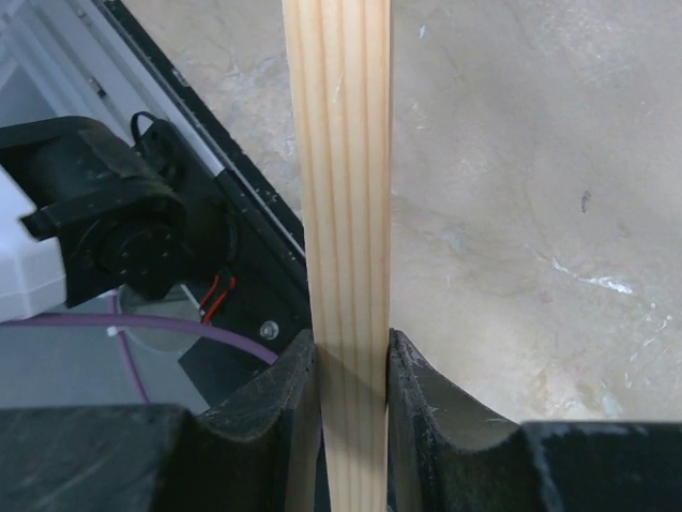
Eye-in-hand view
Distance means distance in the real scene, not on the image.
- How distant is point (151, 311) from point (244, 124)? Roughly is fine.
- about 16 centimeters
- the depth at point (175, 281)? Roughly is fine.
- about 27 centimeters
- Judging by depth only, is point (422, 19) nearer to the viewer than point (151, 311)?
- yes
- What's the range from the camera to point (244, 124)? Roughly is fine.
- about 34 centimeters
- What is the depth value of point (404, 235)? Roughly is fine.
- about 30 centimeters
